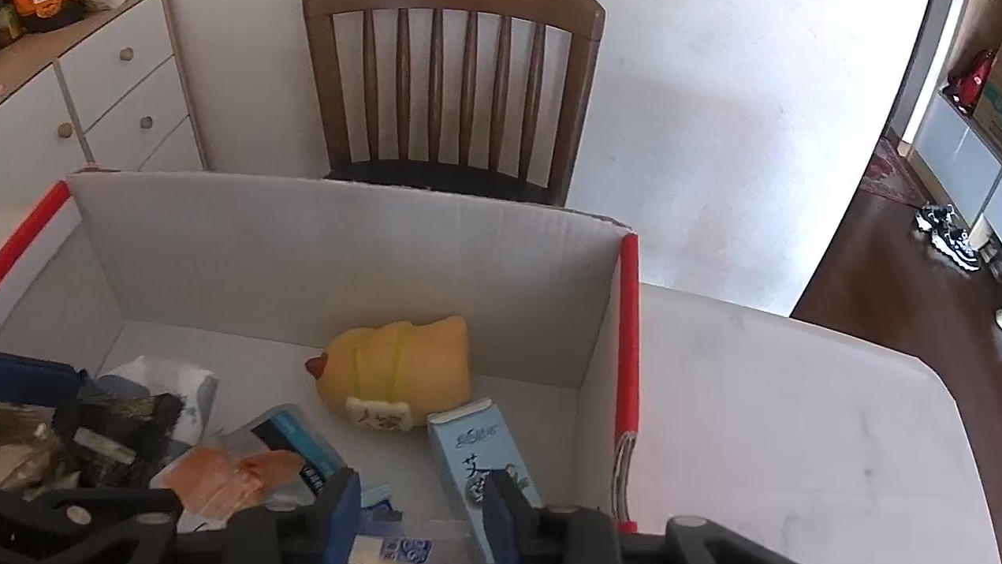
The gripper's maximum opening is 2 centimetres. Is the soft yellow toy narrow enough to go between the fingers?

no

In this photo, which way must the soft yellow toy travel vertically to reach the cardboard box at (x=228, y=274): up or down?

up

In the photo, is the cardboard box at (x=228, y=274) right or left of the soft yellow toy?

left

